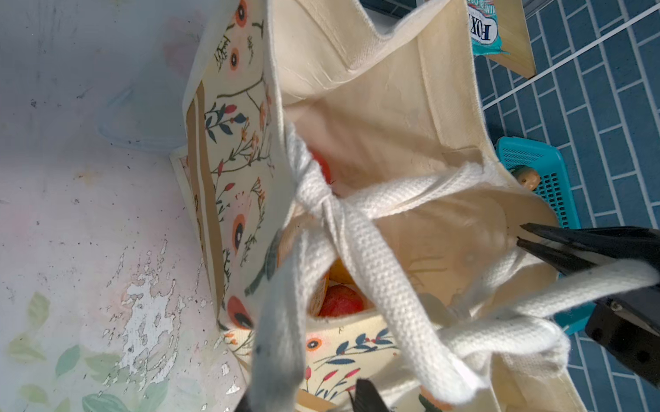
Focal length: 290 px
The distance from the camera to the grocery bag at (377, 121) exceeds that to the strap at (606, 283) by 12.4 cm.
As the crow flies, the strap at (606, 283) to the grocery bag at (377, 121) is 18.1 cm.
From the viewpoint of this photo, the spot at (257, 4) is 14.2 cm away.
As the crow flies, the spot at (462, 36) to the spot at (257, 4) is 10.7 cm.
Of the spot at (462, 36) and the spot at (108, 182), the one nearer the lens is the spot at (462, 36).
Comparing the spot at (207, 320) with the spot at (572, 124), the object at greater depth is the spot at (572, 124).
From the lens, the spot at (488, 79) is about 86.3 cm away.
